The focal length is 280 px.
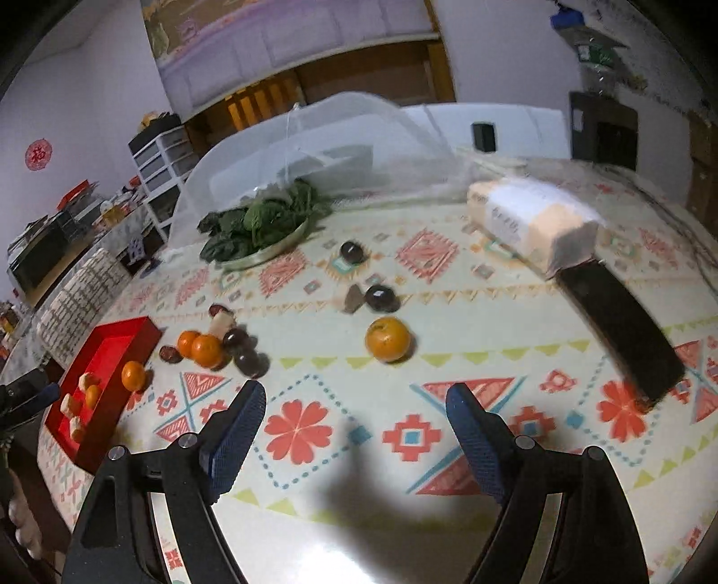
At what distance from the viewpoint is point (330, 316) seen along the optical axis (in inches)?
10.32

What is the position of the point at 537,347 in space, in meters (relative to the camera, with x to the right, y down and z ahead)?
(0.141, 0.029, 0.177)

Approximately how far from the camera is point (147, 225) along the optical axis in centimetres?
132.2

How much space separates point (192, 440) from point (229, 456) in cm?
1.3

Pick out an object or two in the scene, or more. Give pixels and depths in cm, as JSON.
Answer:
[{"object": "lone mandarin", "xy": [387, 339], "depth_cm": 19.1}]

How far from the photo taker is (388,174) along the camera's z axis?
39.5 centimetres

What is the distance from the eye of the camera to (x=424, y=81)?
101.5 cm

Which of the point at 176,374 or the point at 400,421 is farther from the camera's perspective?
the point at 176,374

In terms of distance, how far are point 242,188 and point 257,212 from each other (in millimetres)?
239

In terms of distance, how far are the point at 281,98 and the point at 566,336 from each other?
1.664m

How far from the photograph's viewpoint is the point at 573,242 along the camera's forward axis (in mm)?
194

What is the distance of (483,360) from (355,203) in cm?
33.0

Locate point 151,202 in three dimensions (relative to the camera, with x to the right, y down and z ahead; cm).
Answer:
(-126.8, -67.0, 128.0)

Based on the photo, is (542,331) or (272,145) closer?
(542,331)

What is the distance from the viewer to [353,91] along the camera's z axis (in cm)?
110.2

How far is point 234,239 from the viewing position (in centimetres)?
37.0

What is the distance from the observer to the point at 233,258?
0.373 m
